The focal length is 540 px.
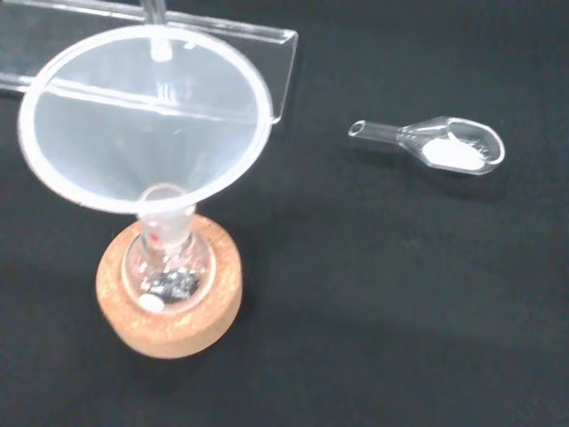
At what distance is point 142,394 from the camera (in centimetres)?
30.1

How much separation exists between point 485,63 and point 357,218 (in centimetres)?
18.9

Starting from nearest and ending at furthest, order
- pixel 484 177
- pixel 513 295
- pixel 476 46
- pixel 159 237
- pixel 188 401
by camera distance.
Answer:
pixel 159 237 < pixel 188 401 < pixel 513 295 < pixel 484 177 < pixel 476 46

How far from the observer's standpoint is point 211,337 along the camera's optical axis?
30.9 centimetres

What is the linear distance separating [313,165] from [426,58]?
0.147m

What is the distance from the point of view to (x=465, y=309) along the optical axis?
13.27 inches

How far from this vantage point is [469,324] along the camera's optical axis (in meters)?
0.333

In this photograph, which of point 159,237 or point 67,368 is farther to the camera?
point 67,368

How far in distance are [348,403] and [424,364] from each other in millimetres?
51

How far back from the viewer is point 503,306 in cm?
33.9

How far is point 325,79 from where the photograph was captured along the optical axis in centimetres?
43.0

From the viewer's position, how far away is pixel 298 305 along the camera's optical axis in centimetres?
33.3

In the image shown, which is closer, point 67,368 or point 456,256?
point 67,368

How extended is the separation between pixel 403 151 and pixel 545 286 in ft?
0.427

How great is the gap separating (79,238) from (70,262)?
0.017 m

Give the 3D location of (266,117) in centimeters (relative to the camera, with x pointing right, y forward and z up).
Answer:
(-0.8, 21.6, 3.8)

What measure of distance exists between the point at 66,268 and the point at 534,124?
1.147ft

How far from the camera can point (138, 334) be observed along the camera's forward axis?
0.945 ft

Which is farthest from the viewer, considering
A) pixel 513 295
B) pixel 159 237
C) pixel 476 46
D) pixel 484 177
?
pixel 476 46

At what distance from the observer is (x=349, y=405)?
0.304m

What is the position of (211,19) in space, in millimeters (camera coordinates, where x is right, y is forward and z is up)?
(-63, 455, 163)

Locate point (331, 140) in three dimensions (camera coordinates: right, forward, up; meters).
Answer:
(0.032, 0.399, 0.054)
